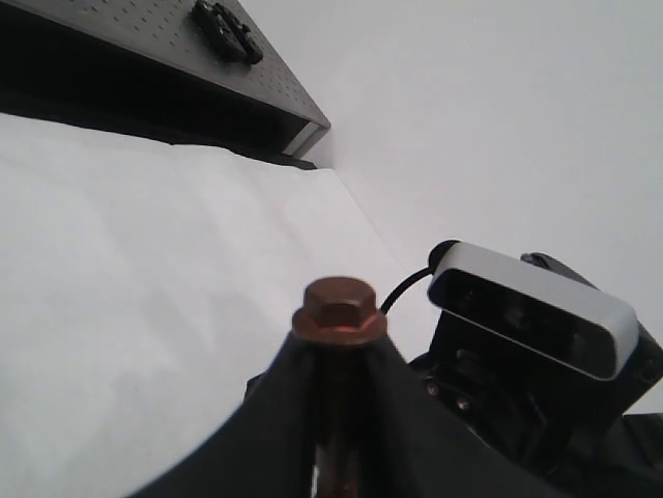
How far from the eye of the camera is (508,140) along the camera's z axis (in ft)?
2.387

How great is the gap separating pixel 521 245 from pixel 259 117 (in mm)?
407

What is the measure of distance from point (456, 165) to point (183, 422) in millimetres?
566

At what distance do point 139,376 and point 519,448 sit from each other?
0.778 feet

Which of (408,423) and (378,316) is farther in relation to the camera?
(378,316)

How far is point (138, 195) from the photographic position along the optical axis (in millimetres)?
440

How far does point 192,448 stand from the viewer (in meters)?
0.317

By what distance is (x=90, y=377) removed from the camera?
11.71 inches

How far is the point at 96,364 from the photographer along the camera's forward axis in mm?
305

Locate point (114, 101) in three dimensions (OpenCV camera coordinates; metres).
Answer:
(-0.218, -0.126, 0.515)

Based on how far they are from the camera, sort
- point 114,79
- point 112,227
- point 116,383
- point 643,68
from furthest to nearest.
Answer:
point 643,68 > point 114,79 > point 112,227 > point 116,383

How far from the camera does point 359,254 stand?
0.735 metres

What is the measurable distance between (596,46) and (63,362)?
2.271 ft

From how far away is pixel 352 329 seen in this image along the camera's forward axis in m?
0.100

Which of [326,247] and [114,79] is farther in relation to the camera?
[326,247]

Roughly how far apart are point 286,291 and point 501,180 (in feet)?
1.258

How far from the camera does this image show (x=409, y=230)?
0.812 metres

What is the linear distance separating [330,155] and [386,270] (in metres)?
0.234

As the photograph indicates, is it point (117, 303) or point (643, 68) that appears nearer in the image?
point (117, 303)

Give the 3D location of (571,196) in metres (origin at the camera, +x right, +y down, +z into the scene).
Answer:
(0.320, -0.041, 0.690)

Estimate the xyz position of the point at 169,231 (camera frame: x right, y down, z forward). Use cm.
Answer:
(-14.0, 0.4, 44.0)

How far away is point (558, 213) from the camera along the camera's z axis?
69.9 centimetres

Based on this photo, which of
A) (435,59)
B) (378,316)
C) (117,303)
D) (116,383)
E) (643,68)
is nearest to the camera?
(378,316)
